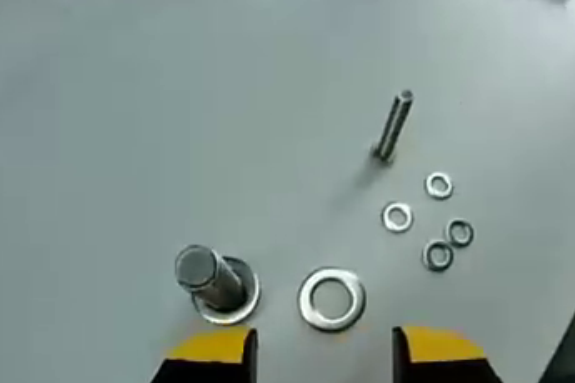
(1) Reading the scene right to left like a line of text, which comes first, the short metal cylinder at (205,275) or the larger washer at (324,323)?
Solution: The larger washer
(2) Between the claim that the short metal cylinder at (205,275) is further left than the larger washer at (324,323) and the claim that the larger washer at (324,323) is further left than the short metal cylinder at (205,275), which is correct, the first claim or the second claim?
Solution: The first claim
